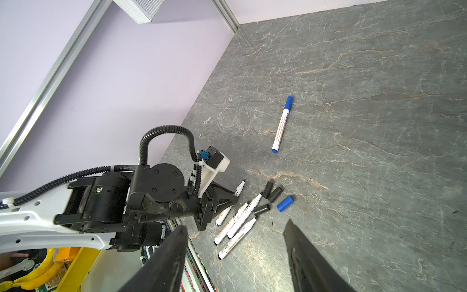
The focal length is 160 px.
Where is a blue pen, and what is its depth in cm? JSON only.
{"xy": [279, 133], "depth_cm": 38.7}
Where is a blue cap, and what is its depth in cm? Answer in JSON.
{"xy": [286, 203], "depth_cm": 32.1}
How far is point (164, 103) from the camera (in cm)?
66.9
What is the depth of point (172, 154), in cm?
66.6
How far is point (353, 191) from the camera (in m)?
0.274
